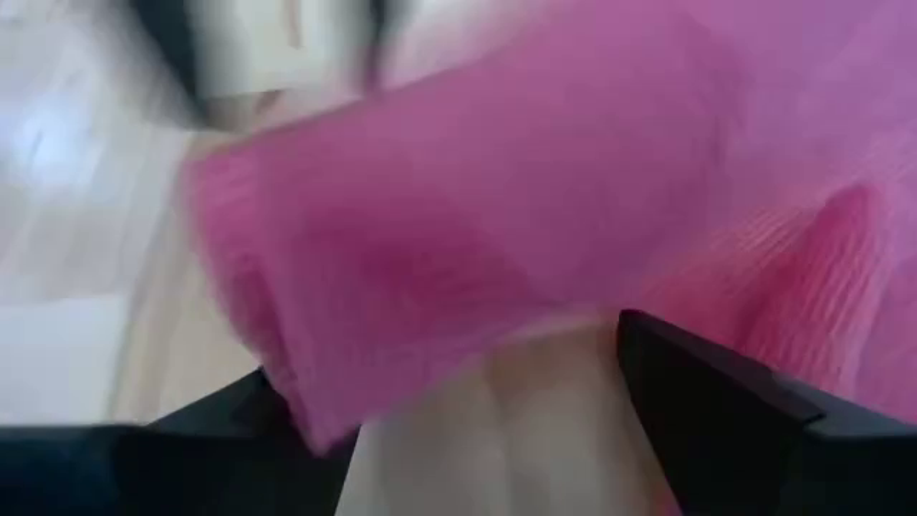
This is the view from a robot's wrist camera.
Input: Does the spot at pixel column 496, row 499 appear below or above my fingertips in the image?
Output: below
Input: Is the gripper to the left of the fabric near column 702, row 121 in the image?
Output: yes
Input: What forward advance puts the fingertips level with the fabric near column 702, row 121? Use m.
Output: approx. 0.044 meters
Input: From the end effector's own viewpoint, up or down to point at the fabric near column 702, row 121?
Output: up
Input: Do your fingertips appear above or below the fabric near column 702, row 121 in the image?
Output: below
